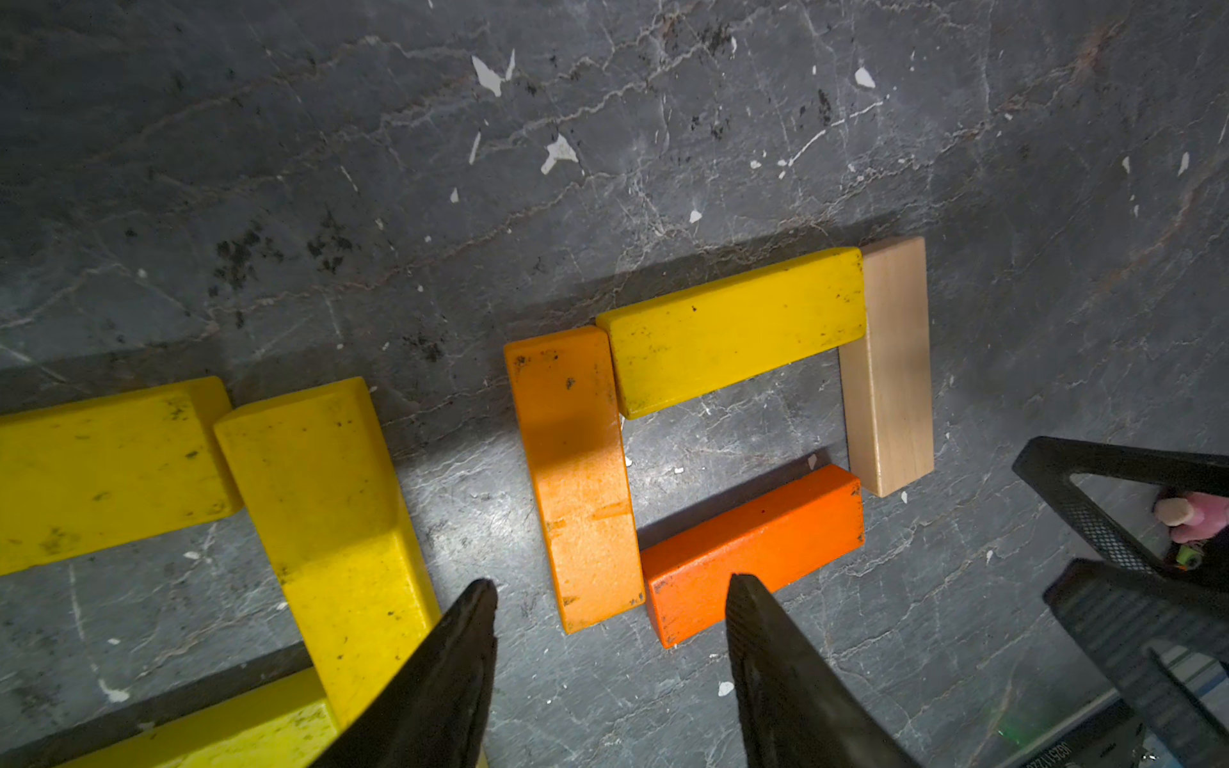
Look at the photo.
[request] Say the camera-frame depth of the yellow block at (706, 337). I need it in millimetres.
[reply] 129mm.
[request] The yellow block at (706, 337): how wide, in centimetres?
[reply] 3.0cm.
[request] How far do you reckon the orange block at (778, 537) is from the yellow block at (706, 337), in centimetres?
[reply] 7.7cm.
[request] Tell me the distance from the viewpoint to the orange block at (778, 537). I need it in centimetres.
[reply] 15.4cm.
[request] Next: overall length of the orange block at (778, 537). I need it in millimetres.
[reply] 89mm.
